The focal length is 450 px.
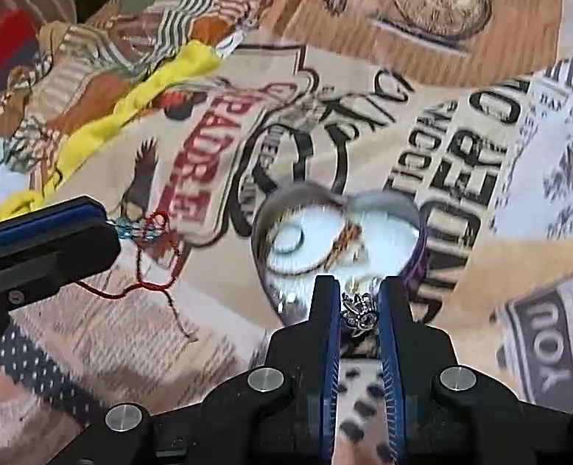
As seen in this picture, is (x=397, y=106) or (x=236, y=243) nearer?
(x=236, y=243)

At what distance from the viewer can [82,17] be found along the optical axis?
1.605m

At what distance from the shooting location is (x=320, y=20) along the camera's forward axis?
0.477 meters

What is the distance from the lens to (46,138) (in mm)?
694

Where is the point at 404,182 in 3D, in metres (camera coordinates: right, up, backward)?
(0.077, 0.032, -0.291)

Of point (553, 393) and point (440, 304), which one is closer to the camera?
point (553, 393)

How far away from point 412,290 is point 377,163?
98mm

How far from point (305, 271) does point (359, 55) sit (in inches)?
11.85

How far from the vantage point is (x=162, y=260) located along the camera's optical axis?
31.1 cm

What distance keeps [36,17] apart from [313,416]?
1.907m

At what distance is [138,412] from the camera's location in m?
0.073

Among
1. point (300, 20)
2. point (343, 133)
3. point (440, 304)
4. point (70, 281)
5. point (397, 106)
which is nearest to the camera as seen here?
point (70, 281)

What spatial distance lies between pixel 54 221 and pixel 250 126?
23.6 cm

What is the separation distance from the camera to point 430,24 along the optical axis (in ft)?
1.497

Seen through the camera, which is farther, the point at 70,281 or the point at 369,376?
the point at 369,376

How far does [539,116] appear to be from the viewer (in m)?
0.300

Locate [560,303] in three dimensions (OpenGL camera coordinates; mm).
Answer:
(130, -38, -190)

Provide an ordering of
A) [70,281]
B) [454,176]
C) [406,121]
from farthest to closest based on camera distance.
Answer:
[406,121]
[454,176]
[70,281]

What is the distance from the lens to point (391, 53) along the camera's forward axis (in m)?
0.450

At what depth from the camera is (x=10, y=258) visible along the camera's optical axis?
4.62 inches

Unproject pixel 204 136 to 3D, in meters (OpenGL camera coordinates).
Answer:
(-0.065, 0.074, -0.348)

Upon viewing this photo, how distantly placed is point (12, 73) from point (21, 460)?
0.878m

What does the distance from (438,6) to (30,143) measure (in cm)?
68.1
